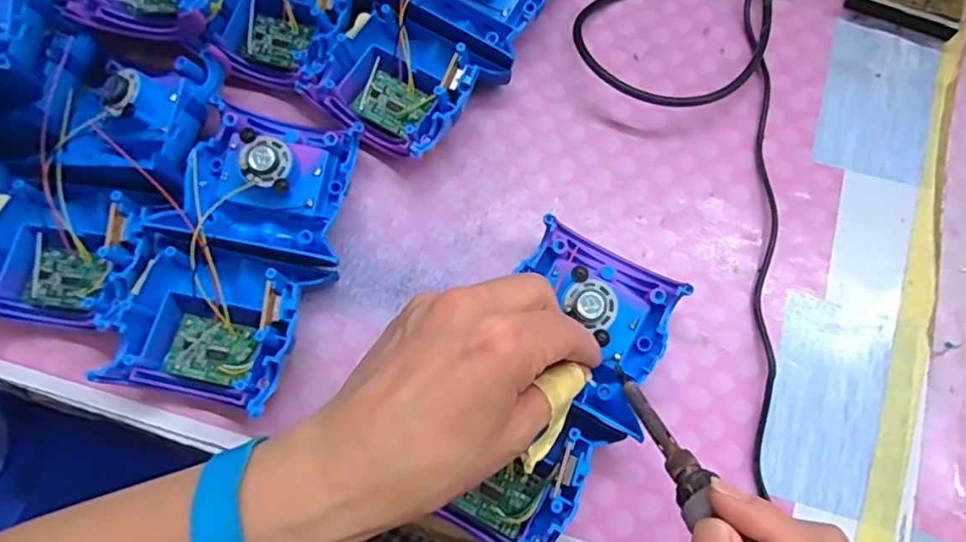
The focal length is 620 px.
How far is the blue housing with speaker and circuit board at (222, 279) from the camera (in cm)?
32.3
